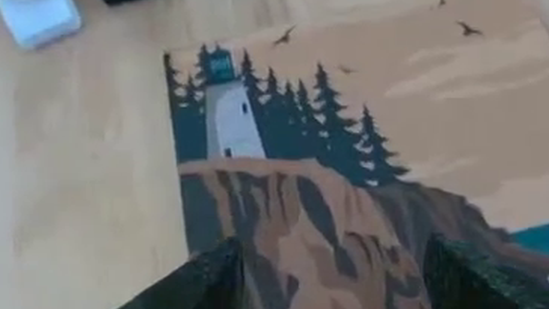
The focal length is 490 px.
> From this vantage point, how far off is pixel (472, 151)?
18.5 cm
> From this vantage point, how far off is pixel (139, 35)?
22.1 cm
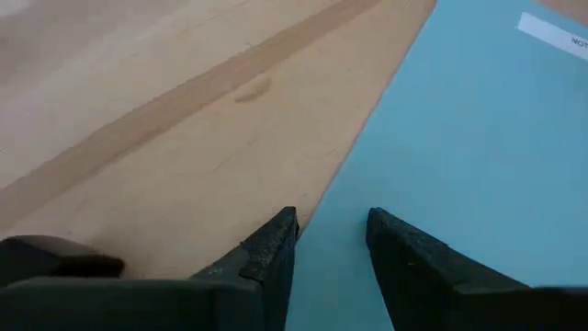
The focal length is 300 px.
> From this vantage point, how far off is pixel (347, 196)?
10.0 cm
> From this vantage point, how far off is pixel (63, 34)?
10.1 cm
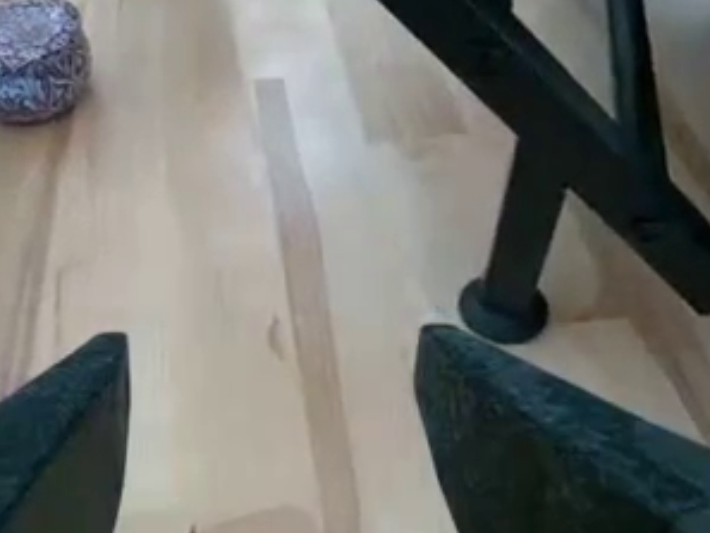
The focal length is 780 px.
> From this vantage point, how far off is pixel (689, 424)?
25.9 cm
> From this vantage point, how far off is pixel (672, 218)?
20.8 cm
